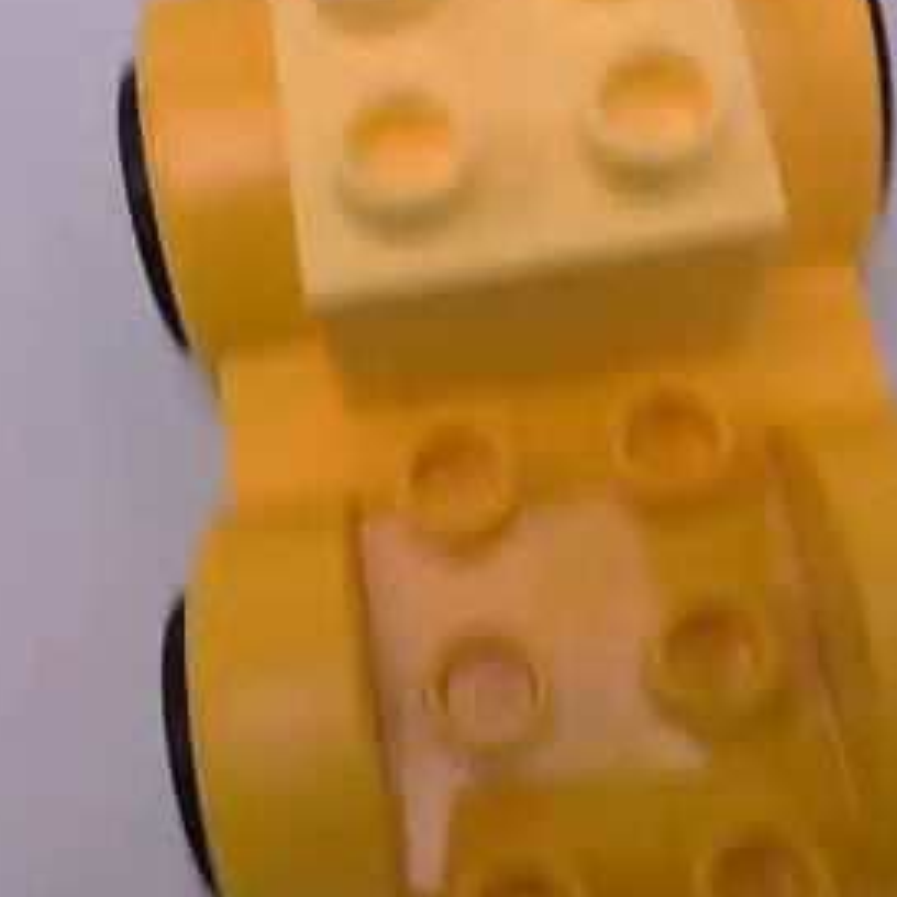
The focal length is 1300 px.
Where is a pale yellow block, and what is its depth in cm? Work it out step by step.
Pixel: (529, 103)
Opposite edges: (279, 97), (740, 17)
Size in the image = √((740 - 279)² + (97 - 17)²) = 468 px
True size ≈ 3.2 cm
Distance = focal length · true size / size in the image = 1300 · 3.2 / 468 = 8.9 cm
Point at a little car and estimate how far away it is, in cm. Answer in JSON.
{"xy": [552, 450], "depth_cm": 9.7}
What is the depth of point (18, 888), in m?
0.115
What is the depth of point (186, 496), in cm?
12.3
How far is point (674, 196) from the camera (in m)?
0.084
